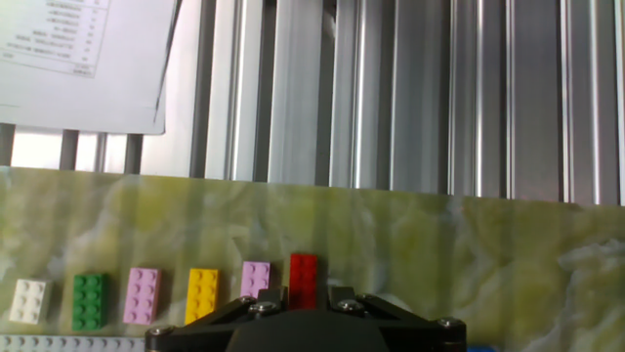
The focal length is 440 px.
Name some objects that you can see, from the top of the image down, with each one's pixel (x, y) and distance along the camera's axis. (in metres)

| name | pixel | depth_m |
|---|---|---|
| white paper sheet | [100, 66] | 0.281 |
| pink lego brick | [255, 277] | 0.264 |
| green lego brick | [90, 292] | 0.257 |
| pink lego brick | [142, 297] | 0.259 |
| white lego brick | [31, 298] | 0.256 |
| yellow lego brick | [201, 299] | 0.260 |

